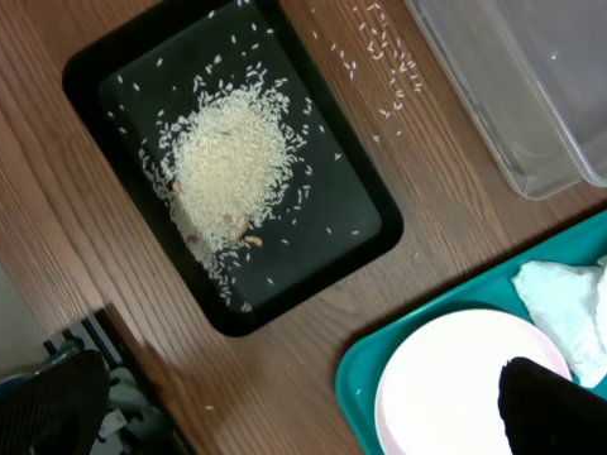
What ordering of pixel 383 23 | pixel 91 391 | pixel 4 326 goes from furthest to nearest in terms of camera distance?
pixel 4 326 > pixel 383 23 > pixel 91 391

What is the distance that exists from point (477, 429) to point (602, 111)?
12.78 inches

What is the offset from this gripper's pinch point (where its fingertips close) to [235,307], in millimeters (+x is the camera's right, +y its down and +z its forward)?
(-63, 41, 291)

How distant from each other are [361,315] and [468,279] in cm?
10.9

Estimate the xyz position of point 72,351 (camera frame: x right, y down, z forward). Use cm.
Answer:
(-21.3, 11.5, 37.7)

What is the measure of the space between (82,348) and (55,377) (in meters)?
0.347

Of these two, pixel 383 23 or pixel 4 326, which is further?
pixel 4 326

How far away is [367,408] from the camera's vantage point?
396mm

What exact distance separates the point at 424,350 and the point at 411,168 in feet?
0.565

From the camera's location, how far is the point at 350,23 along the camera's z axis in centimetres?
37.2

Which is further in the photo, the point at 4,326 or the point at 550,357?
the point at 4,326

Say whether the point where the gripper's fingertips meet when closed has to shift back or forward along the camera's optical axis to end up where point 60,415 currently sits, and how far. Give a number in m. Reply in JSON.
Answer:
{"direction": "back", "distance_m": 0.017}

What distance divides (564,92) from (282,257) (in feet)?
0.999

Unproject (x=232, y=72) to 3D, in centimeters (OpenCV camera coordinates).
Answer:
(-6.4, -13.9, 37.0)

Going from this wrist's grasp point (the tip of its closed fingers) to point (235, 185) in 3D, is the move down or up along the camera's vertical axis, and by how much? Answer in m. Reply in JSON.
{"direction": "up", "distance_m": 0.073}

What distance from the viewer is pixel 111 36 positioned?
13.29 inches

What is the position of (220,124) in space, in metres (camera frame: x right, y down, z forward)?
(-0.075, -0.093, 0.372)

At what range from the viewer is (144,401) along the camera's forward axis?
1.191ft

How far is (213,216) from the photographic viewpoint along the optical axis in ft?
1.239

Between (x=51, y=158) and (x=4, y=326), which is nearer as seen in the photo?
(x=51, y=158)

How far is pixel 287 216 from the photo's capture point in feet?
1.249

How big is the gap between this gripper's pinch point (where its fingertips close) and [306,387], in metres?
0.323

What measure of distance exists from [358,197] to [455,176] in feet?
0.310

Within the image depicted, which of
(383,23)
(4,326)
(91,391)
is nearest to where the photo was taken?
(91,391)

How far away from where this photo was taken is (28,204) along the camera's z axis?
0.377 m

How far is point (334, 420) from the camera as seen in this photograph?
0.398 metres

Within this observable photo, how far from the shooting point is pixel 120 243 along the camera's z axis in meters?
0.381
